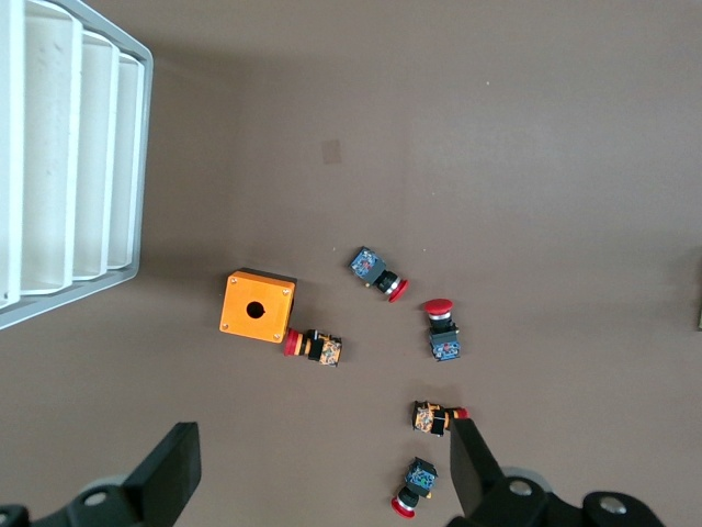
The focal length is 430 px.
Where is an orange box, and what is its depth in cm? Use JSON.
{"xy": [257, 307], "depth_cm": 52.9}
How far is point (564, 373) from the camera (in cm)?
60.3
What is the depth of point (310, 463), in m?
0.62
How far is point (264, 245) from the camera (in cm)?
56.2
